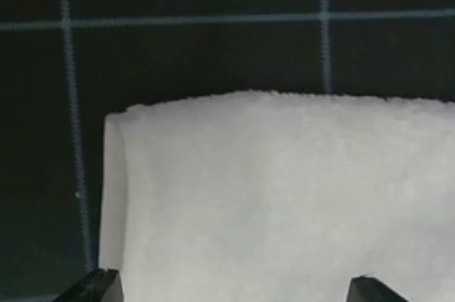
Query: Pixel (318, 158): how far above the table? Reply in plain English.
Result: Its height is 1.6 centimeters.
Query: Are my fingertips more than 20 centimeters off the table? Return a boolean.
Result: False
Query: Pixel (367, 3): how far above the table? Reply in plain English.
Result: It's 0.0 centimeters up.
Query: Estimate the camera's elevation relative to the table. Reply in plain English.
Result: It's 26.4 centimeters up.
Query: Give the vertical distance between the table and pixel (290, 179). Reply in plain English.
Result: Its height is 1.5 centimeters.
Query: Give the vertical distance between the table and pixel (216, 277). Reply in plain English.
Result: It's 1.6 centimeters up.
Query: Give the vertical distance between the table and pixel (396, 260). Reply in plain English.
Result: Its height is 1.6 centimeters.
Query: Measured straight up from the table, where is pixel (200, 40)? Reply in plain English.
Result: It's 0.0 centimeters up.
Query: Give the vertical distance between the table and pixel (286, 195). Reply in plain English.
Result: It's 1.7 centimeters up.
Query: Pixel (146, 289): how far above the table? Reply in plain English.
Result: It's 1.7 centimeters up.
